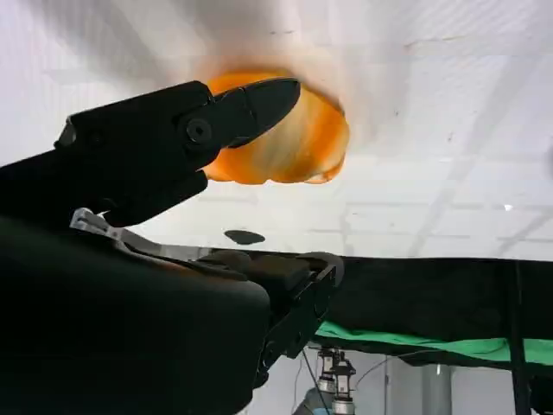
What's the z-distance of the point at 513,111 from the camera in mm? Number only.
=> 183
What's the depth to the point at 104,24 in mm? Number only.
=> 172
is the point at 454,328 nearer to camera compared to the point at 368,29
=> No.
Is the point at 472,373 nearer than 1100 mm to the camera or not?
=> No.
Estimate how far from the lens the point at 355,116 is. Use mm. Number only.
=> 210
